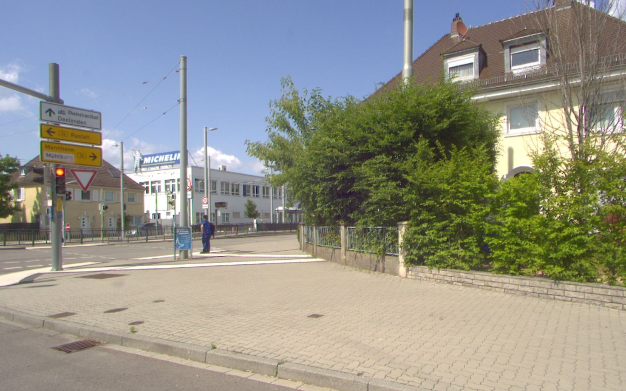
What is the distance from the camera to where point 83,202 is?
164ft

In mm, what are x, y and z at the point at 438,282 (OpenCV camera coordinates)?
(2610, 1737, 8475)

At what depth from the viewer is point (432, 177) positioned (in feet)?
28.0

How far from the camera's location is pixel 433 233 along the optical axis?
29.7 feet

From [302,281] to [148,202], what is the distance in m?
66.9

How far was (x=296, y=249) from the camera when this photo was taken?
799 inches

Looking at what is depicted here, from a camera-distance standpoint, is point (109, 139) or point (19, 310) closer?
point (19, 310)

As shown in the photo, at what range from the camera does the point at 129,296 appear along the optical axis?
324 inches

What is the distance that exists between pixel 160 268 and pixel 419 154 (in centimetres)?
879

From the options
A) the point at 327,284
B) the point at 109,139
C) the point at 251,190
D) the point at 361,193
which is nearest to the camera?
the point at 327,284

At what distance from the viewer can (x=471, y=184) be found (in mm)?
7892

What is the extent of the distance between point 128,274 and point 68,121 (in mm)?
5505

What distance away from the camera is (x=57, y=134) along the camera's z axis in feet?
44.2

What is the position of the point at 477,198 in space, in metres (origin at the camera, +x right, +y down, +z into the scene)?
(3.18, 0.05, 7.94)

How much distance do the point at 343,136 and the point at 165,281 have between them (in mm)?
5697

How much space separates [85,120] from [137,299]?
8.61 metres

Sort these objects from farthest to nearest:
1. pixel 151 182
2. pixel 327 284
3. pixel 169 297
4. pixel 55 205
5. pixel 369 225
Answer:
pixel 151 182
pixel 55 205
pixel 369 225
pixel 327 284
pixel 169 297

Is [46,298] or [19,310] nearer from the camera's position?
[19,310]

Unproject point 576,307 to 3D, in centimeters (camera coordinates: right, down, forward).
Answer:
(390, 157, 593)

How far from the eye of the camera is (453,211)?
884cm

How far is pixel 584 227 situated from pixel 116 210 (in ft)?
182

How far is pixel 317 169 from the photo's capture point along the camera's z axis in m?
13.2

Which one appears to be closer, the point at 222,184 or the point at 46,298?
the point at 46,298
